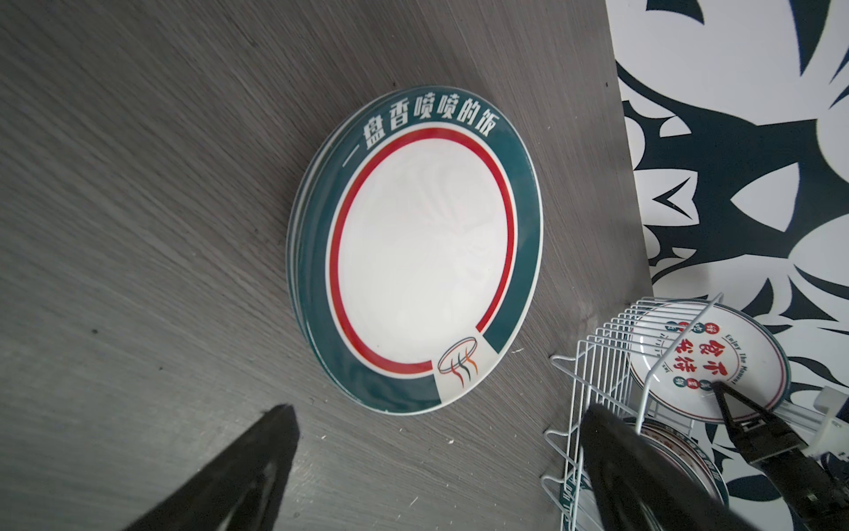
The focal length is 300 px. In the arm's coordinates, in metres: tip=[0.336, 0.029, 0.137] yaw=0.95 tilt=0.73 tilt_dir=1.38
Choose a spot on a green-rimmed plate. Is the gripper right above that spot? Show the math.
Green-rimmed plate: at (414, 253)
Where the gripper would land: (334, 334)
Error right in the picture ≈ 0.062 m
Error up in the picture ≈ 0.032 m
Picture right, in the arm's axes = (cos(yaw), sin(yaw)) = (cos(0.95), sin(0.95)) = (0.582, 0.813)
Picture up, in the arm's axes = (-sin(yaw), cos(yaw)) = (-0.813, 0.582)
Move = error right × picture right + error up × picture up = 0.062 × (0.582, 0.813) + 0.032 × (-0.813, 0.582) = (0.010, 0.069) m
Goal = tip + move = (0.336, 0.029) + (0.010, 0.069) = (0.346, 0.098) m
Distance to move = √(0.010² + 0.069²) = 0.070 m
Lined up (within 0.02 m)? 0.070 ≥ 0.02, so no
